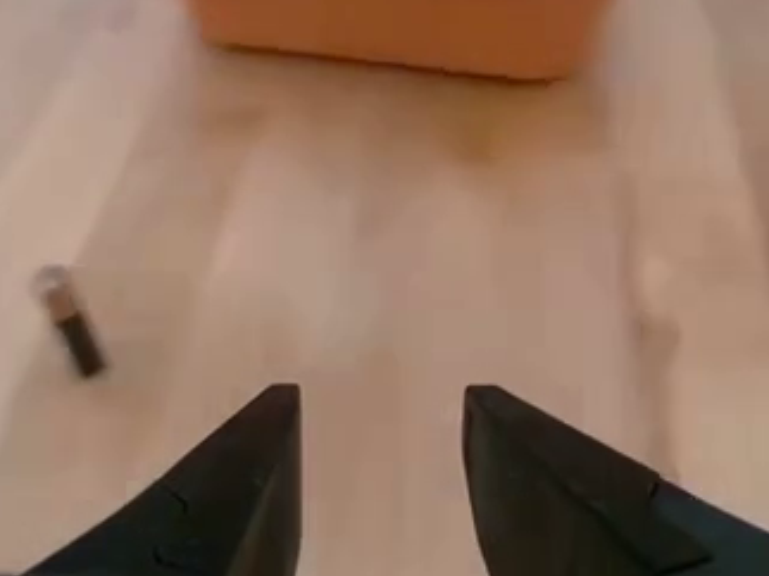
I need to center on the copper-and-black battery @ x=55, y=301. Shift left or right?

left

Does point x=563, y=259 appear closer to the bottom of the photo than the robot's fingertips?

no

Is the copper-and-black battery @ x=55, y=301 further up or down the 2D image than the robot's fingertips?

up

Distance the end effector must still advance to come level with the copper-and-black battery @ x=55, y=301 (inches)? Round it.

4

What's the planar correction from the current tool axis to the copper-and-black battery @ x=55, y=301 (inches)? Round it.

3 left, 1 down

